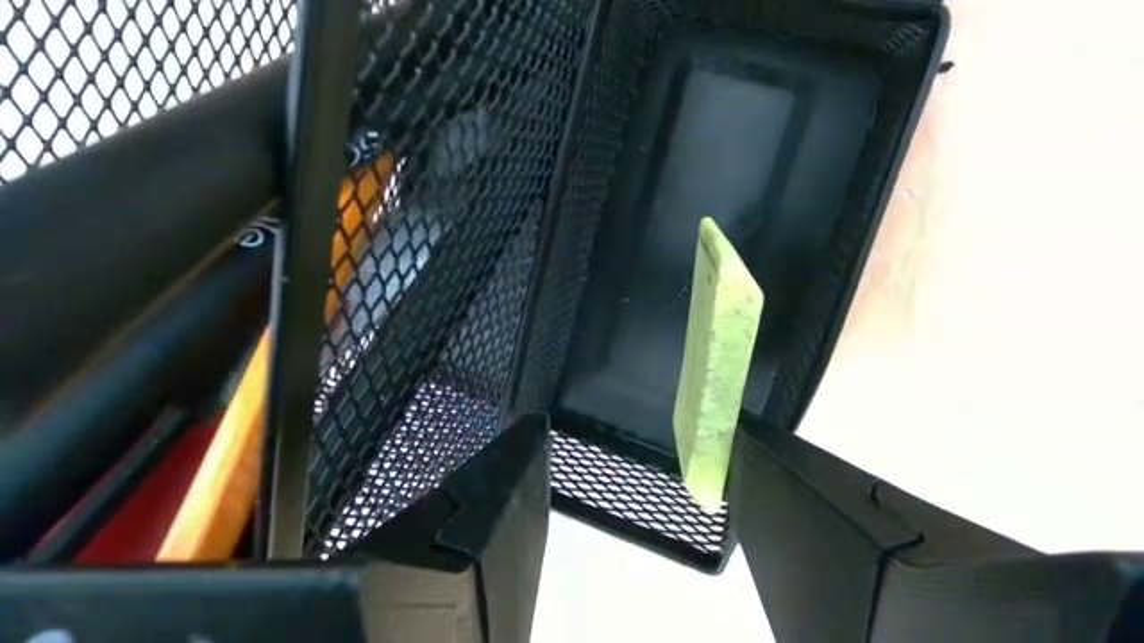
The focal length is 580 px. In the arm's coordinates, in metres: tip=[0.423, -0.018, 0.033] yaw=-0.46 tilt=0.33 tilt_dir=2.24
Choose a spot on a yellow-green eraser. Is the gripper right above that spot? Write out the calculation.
Yellow-green eraser: pixel (708, 461)
Where the gripper would land: (660, 375)
Offset right in the image ≈ 0.015 m
Offset up in the image ≈ -0.001 m
Image right, in the arm's axes = (cos(yaw), sin(yaw)) = (cos(-0.46), sin(-0.46)) = (0.896, -0.444)
Image up, in the arm's axes = (-sin(yaw), cos(yaw)) = (0.444, 0.896)
Move = offset right × image right + offset up × image up = 0.015 × (0.896, -0.444) + (-0.001) × (0.444, 0.896) = (0.013, -0.008) m
Goal = tip + move = (0.423, -0.018) + (0.013, -0.008) = (0.436, -0.026) m
Length of the move = √(0.013² + (-0.008)²) = 0.015 m
Lined up (within 0.02 m)? 0.015 < 0.02, so yes
